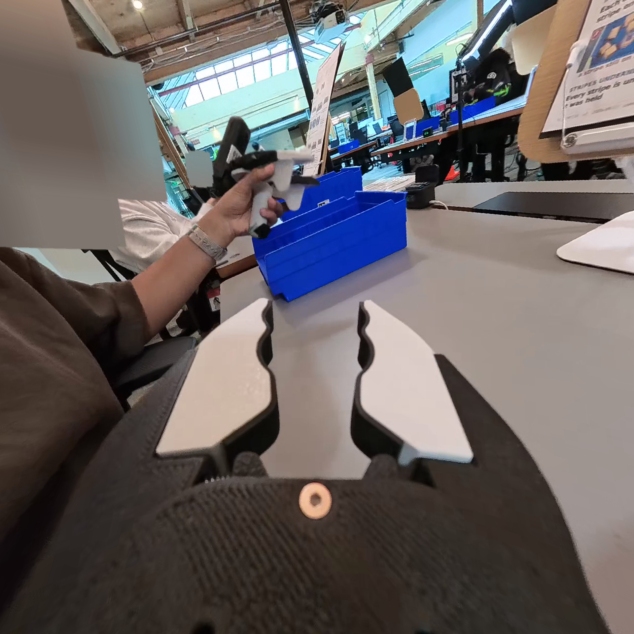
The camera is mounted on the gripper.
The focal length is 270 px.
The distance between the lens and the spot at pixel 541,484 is 0.058 metres.
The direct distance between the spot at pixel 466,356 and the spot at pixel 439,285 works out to 0.147 metres.
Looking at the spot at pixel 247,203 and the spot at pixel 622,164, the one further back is the spot at pixel 247,203.
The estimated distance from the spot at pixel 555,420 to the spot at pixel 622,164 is 0.284 metres.
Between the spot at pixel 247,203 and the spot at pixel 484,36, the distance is 2.059 metres.
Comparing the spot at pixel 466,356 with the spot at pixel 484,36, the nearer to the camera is the spot at pixel 466,356.
